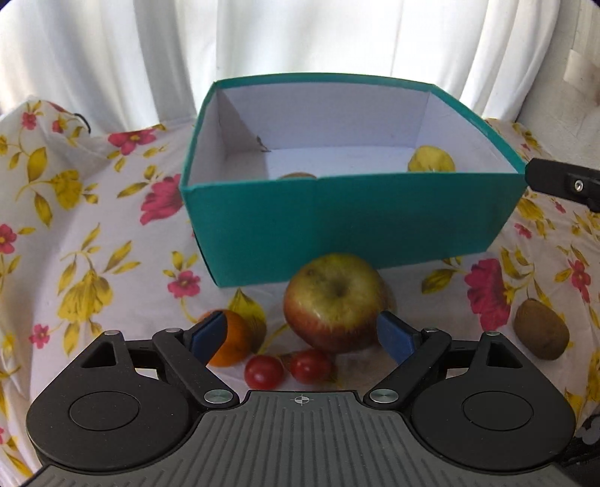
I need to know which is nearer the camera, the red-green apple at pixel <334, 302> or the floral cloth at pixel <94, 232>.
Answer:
The red-green apple is nearer.
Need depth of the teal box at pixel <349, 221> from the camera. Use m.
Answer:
Approximately 0.18 meters.
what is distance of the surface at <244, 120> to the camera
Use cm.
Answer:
I'd say 32 centimeters.
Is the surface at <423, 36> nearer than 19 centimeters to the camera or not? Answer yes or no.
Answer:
No
